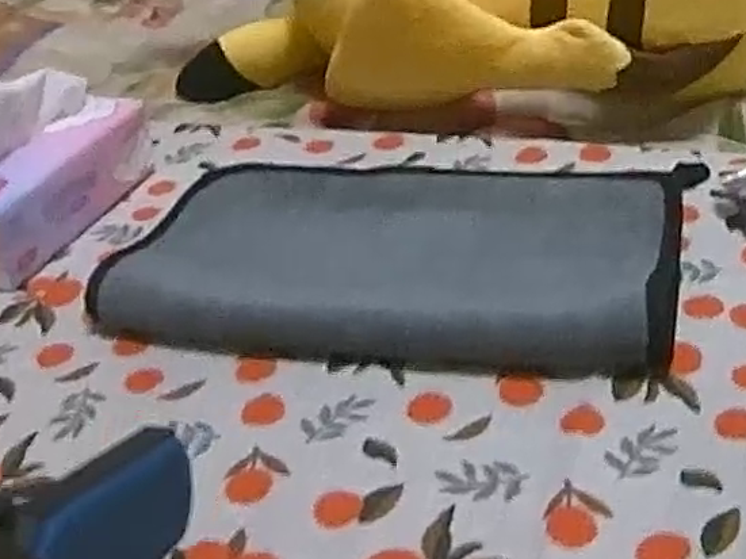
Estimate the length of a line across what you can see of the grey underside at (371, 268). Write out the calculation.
Physical size ≈ 28.6 cm
Endpoints: (111, 262), (649, 275)
Size in the image = √((649 − 111)² + (275 − 262)²) = 538 px
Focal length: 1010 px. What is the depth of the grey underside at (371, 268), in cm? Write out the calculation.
Distance from the camera = focal length × physical size / size in the image = 1010 × 28.6 / 538 = 53.7 cm
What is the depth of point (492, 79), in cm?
70.1
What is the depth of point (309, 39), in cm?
84.9
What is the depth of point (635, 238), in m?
0.54
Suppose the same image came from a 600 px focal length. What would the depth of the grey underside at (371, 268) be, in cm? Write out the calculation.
Distance from the camera = focal length × physical size / size in the image = 600 × 28.6 / 538 = 31.9 cm
